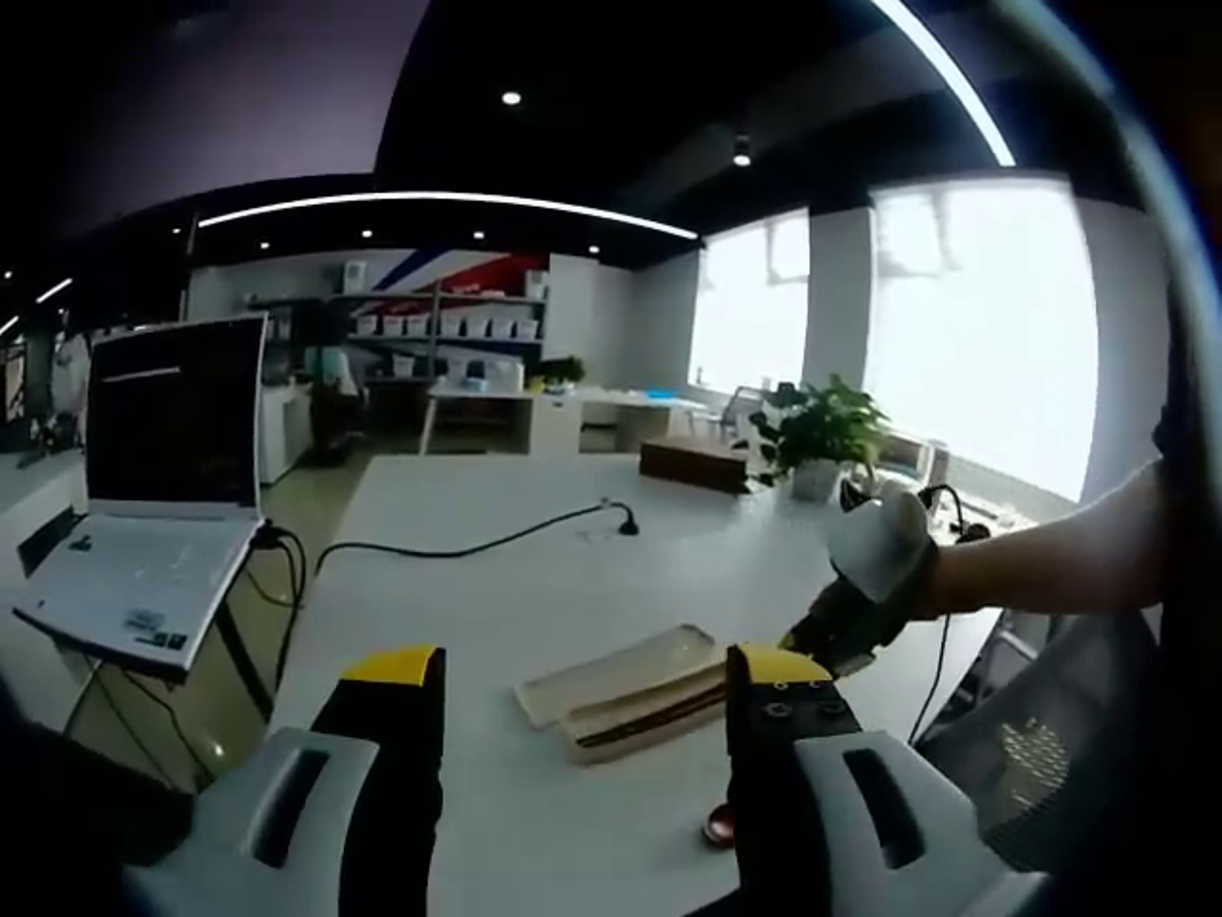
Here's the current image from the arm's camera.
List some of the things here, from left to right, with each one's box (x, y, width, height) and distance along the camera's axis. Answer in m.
- white storage bin: [382, 315, 23, 21]; 4.848 m
- white storage bin: [391, 353, 25, 25]; 4.993 m
- white storage bin: [466, 317, 25, 21]; 5.323 m
- green potted plant: [535, 355, 51, 39]; 3.567 m
- brown wooden box: [640, 437, 108, 58]; 1.091 m
- green potted plant: [748, 374, 138, 128]; 1.000 m

